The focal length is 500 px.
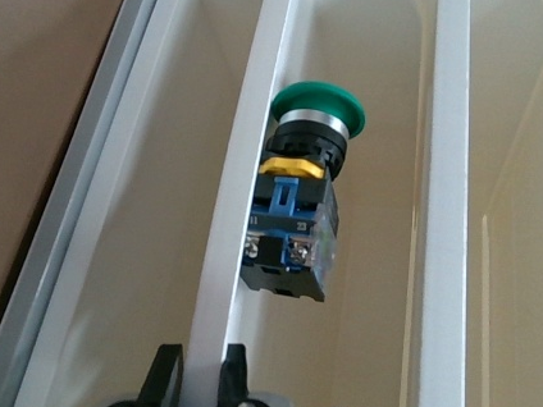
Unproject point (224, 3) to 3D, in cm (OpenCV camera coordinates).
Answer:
(-2.5, -10.8, 26.2)

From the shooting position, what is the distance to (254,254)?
0.164 metres

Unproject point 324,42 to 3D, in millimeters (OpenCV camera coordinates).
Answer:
(28, -87, 268)

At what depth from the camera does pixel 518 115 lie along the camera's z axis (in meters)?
0.313

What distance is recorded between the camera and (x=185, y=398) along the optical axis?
14.1 cm

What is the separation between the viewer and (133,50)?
0.742 feet

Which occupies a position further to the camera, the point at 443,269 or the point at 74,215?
the point at 74,215

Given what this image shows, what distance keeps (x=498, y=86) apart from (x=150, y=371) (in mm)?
254

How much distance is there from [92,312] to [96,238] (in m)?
0.029

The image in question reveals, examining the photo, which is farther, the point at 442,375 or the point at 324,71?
the point at 324,71

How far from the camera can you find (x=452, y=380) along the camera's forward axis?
0.146 m

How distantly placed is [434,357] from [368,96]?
184 mm

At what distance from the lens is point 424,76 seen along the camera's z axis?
228 millimetres

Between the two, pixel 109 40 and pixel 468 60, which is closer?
pixel 468 60

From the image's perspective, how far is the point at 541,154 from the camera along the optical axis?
0.957 ft

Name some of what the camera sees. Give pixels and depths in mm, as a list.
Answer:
- green-capped button (304,199): 169 mm

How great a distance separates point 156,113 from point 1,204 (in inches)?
3.09

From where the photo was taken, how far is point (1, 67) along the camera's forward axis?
170 mm
